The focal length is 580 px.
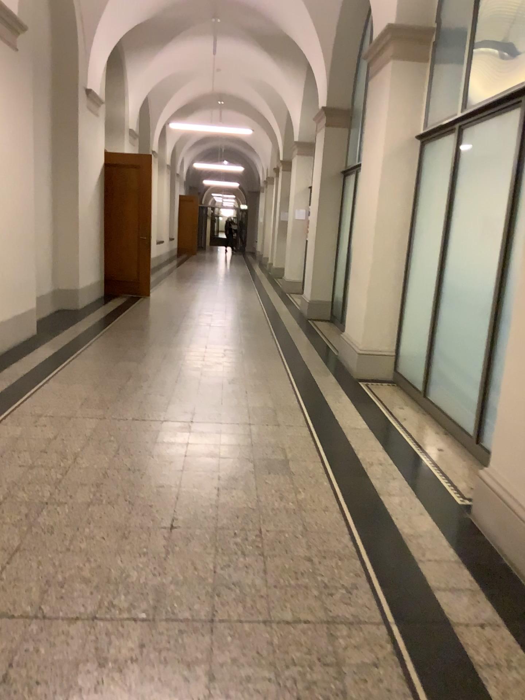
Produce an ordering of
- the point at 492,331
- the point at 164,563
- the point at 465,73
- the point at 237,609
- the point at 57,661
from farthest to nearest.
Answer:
1. the point at 465,73
2. the point at 492,331
3. the point at 164,563
4. the point at 237,609
5. the point at 57,661

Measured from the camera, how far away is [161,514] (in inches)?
106

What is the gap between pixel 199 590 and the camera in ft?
7.09

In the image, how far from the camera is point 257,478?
316cm

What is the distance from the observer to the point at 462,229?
4090mm

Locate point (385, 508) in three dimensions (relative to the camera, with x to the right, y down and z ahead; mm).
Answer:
(617, 827, 2885)

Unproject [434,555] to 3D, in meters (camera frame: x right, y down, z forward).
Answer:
(0.74, 0.91, 2.49)

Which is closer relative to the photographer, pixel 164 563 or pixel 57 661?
pixel 57 661

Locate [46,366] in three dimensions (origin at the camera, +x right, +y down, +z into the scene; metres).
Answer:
(-1.85, 0.21, 4.98)

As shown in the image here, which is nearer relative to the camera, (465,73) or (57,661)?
(57,661)

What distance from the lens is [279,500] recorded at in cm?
292

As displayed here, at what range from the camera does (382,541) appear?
2582 millimetres

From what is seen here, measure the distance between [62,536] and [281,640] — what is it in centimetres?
107

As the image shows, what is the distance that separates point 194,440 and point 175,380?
1.34 m

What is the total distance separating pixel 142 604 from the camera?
2.06m

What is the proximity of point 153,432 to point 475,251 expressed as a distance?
2432 millimetres

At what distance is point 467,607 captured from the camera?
2154 mm

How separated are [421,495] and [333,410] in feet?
4.64

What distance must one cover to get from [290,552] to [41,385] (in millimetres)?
2802

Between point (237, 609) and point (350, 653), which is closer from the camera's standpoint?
point (350, 653)

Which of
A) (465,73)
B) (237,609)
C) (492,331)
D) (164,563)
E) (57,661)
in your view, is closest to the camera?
(57,661)

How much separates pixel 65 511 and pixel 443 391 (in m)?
2.88

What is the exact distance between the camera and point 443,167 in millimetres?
4438
